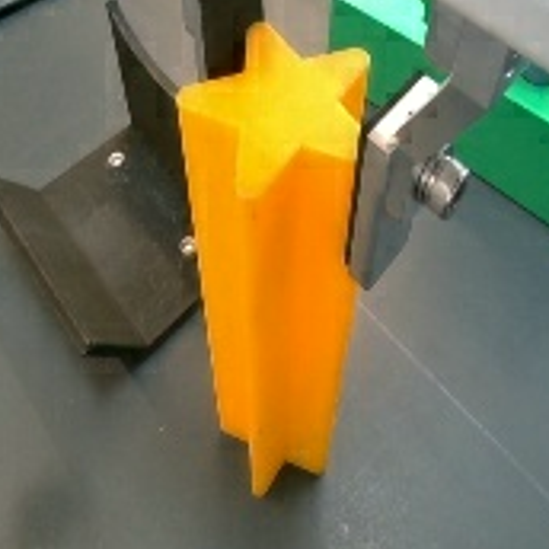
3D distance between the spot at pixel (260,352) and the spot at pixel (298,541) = 0.09 m
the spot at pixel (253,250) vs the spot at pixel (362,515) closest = The spot at pixel (253,250)
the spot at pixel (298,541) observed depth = 0.22 m
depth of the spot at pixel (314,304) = 0.16 m
